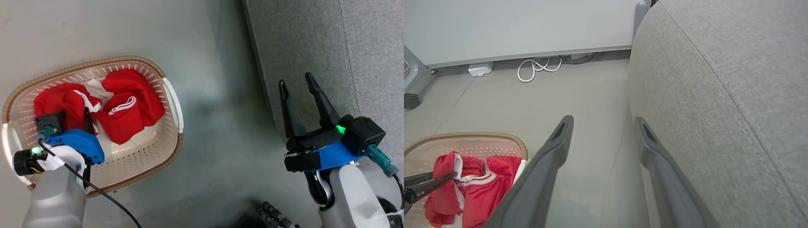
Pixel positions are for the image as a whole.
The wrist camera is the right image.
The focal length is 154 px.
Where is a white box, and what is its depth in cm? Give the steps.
Position in the image: (480, 69)
Opposite edges: (468, 71), (491, 68)
Apparent size = √((491 - 468)² + (71 - 68)²) = 23 px
Physical size ≈ 9.9 cm
Depth = focal length · physical size / apparent size = 154 · 9.9 / 23 = 66.3 cm
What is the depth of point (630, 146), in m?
0.457
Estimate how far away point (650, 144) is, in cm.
7.7
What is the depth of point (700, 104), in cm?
13.9
